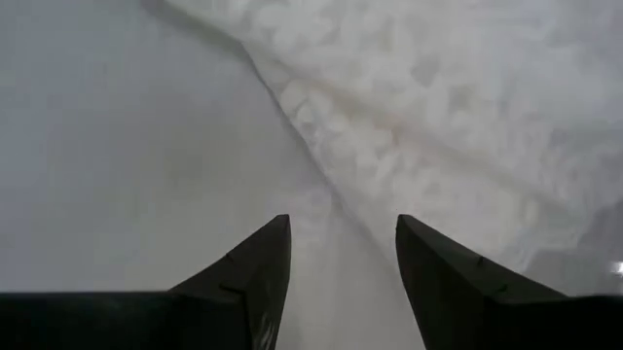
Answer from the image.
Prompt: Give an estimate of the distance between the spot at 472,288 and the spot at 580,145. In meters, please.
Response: 0.205

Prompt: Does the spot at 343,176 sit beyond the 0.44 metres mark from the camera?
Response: No

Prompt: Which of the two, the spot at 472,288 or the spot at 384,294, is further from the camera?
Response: spot at 384,294

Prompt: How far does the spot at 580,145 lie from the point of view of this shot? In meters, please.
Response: 0.207

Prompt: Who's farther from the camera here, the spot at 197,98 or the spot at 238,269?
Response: spot at 197,98

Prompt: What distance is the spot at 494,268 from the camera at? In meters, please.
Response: 0.068

